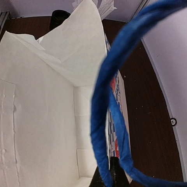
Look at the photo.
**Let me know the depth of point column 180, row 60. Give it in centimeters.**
around 45.8 centimeters

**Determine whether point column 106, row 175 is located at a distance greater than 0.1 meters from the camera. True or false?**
false

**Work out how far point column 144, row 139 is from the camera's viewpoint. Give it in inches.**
around 17.2 inches

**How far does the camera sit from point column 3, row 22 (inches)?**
around 18.8 inches

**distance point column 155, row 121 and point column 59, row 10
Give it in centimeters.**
around 60.1 centimeters

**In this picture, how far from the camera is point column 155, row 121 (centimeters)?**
around 47.6 centimeters

